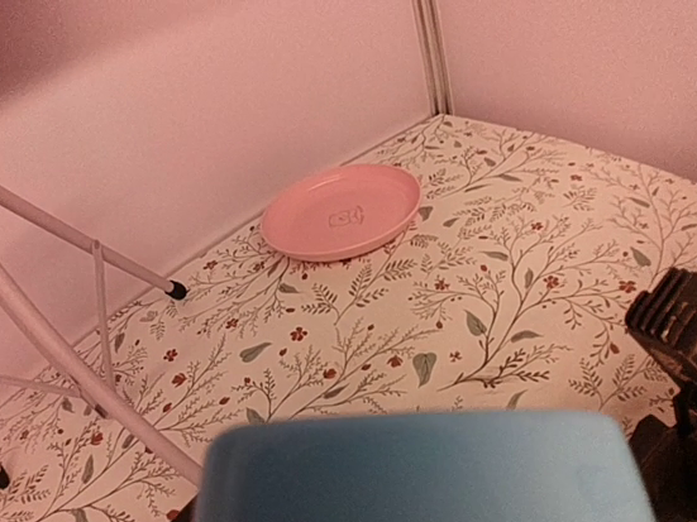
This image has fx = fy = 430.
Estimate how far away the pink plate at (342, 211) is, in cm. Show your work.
Real span ≈ 19.3 cm
Edge pixels: (265, 238), (418, 187)
Span in pixels = √((418 - 265)² + (238 - 187)²) = 161 px
Distance = focal length × real span / span in pixels = 430 × 19.3 / 161 = 51.5 cm
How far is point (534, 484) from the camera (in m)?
0.05
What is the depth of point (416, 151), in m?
0.63
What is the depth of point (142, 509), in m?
0.29
